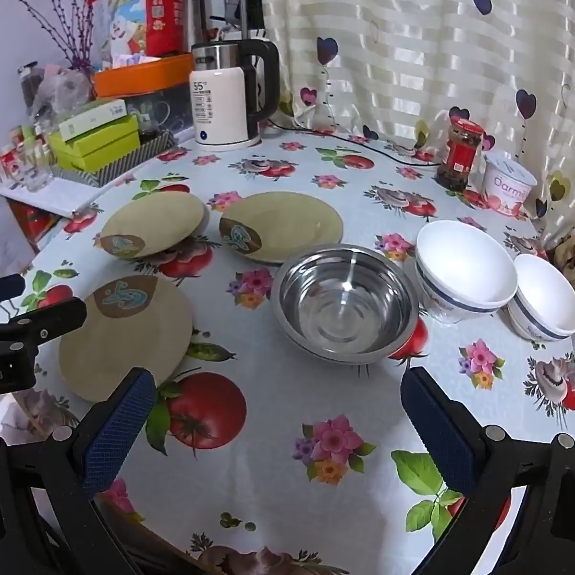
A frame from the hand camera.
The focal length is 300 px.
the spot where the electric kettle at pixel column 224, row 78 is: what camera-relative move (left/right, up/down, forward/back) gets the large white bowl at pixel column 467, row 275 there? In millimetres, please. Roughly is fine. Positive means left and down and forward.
[299, -378, 186]
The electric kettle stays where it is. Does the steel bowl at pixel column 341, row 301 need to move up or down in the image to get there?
up
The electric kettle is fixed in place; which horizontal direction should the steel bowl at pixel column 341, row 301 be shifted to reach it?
left
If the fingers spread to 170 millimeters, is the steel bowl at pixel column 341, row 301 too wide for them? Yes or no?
No.
